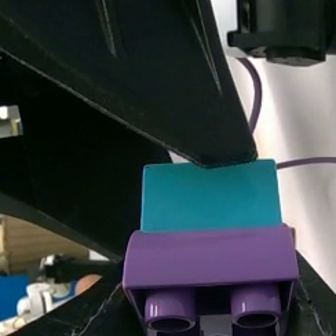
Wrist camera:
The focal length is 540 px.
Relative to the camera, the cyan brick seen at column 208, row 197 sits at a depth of 124 millimetres.
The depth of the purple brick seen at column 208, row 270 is 105 millimetres.
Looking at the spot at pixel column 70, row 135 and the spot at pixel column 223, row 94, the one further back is the spot at pixel column 70, row 135.
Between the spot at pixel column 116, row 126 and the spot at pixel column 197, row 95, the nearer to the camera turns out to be the spot at pixel column 197, row 95.
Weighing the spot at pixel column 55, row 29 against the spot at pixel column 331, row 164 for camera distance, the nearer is the spot at pixel column 55, row 29.
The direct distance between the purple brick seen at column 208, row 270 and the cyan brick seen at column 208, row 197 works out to 23 millimetres.
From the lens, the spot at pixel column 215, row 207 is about 122 millimetres away.
